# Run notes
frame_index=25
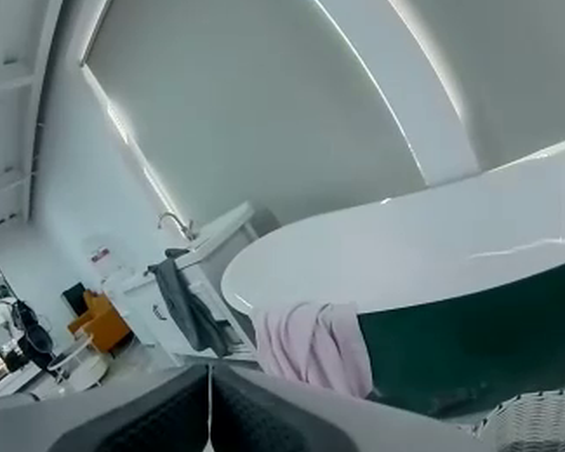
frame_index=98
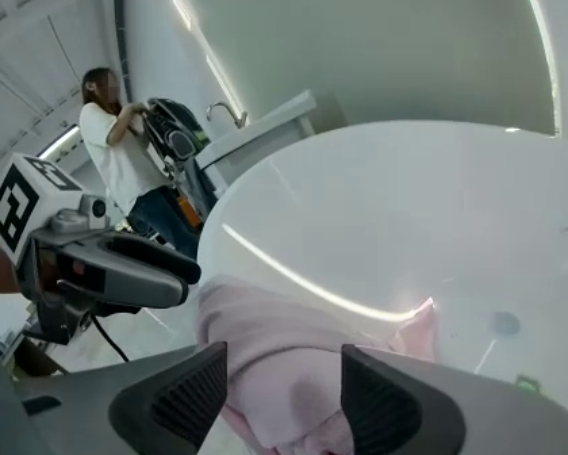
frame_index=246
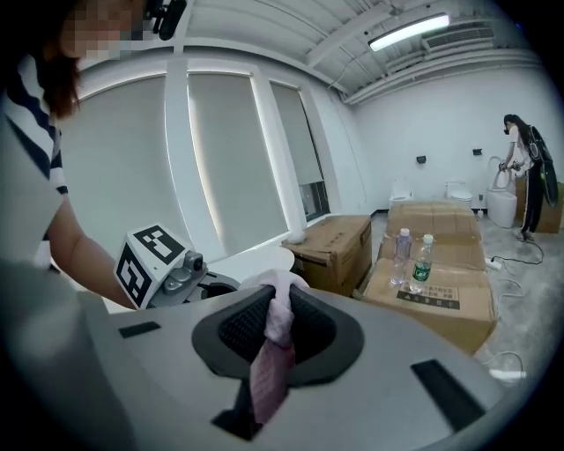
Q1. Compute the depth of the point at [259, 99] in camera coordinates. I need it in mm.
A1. 1206 mm

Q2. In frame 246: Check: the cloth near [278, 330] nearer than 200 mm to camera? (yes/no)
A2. yes

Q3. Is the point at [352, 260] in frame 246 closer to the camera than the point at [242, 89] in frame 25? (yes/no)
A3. yes

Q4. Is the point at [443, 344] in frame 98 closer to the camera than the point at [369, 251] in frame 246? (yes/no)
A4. yes

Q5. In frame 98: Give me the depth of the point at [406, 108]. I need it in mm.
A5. 648 mm

